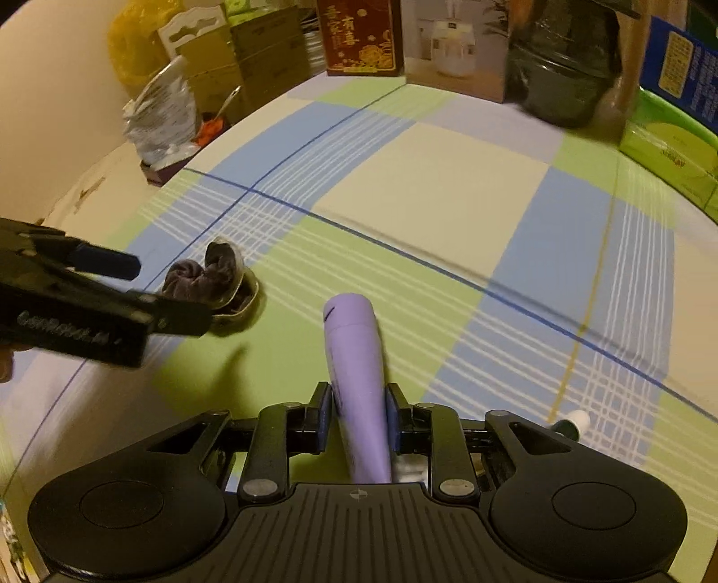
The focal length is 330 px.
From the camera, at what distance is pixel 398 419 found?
3.99 inches

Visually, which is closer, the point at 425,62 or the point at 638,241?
the point at 638,241

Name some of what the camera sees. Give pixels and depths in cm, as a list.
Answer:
- crinkled plastic bag [164,119]: 78.4 cm
- purple tube [354,354]: 13.9 cm

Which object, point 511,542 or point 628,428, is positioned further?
point 628,428

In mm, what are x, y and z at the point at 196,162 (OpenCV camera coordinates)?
(-187, -173, 330)

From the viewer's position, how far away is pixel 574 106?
0.27 meters

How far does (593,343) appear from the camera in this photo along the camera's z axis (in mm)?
172

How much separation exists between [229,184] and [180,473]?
297mm

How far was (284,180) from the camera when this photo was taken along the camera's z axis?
0.28m

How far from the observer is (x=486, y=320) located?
0.626 feet

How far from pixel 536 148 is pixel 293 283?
276 mm

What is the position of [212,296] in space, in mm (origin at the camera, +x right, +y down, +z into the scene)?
(-85, -8, 185)

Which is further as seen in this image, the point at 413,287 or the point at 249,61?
the point at 249,61

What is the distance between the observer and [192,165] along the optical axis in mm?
328

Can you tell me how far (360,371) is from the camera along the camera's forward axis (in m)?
0.13

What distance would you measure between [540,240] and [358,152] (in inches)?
7.16

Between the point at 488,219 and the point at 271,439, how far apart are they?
0.22m

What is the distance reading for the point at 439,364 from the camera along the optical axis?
0.18 m
